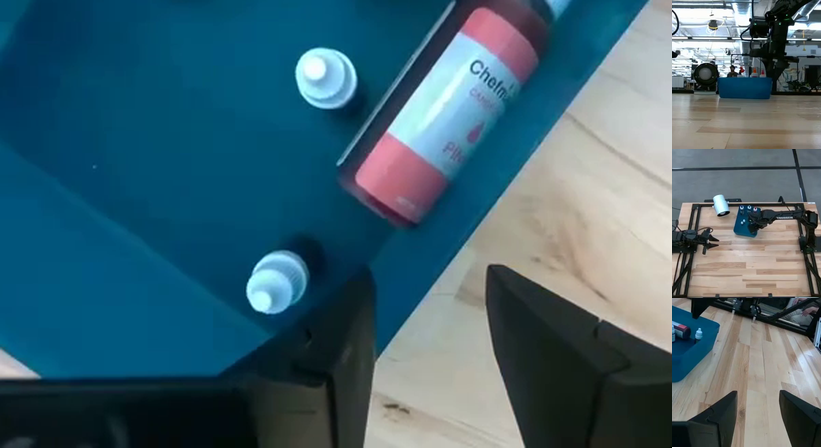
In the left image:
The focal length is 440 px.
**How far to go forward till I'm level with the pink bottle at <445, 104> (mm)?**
about 41 mm

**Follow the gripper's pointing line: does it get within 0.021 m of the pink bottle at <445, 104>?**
no

